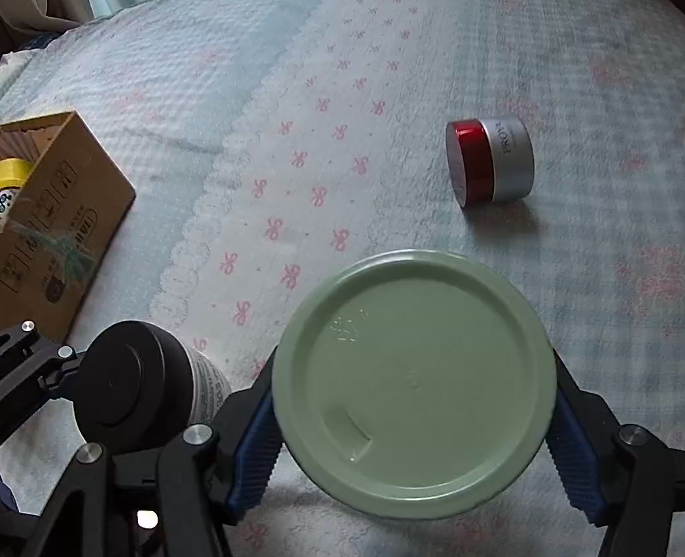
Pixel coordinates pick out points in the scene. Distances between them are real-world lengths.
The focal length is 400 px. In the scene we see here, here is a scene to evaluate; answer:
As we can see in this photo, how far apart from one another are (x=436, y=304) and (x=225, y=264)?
192mm

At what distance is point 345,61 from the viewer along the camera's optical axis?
0.333 m

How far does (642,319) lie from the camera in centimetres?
16.9

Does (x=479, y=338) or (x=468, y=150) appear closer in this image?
(x=479, y=338)

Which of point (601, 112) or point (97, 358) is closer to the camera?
point (97, 358)

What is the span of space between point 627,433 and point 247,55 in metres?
0.453

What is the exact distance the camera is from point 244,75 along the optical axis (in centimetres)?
36.0

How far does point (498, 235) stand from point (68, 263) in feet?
1.007

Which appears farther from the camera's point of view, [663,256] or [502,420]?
[663,256]

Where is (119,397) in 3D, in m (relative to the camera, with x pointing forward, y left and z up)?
(0.111, 0.073, -0.038)

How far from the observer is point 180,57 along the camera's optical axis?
428 millimetres

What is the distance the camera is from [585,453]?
6.2 cm

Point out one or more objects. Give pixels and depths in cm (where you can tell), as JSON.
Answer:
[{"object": "black-lidded jar", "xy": [127, 396], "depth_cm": 11.0}, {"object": "open cardboard box", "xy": [52, 229]}, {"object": "bow-patterned bedspread", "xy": [673, 326], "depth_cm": 16.0}, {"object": "red lid", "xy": [476, 163], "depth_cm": 19.9}, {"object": "pale green lid", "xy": [415, 383], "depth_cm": 8.6}]

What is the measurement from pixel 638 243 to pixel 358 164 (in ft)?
0.625

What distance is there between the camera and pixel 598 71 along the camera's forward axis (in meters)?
0.264

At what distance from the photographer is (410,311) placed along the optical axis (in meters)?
0.094

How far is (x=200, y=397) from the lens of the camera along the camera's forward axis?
0.122m

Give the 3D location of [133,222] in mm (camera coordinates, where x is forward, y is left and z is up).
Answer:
(302, 178, 43)
